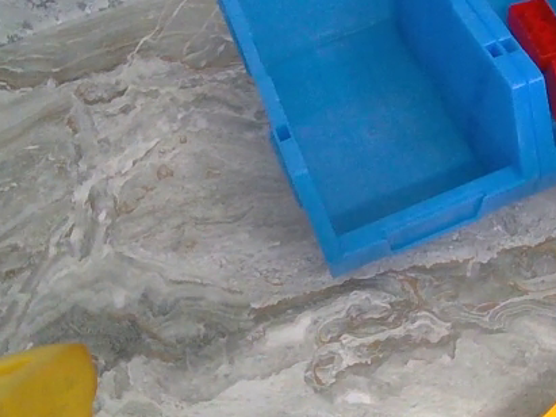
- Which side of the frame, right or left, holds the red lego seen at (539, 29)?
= right
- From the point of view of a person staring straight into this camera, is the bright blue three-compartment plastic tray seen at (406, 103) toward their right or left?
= left
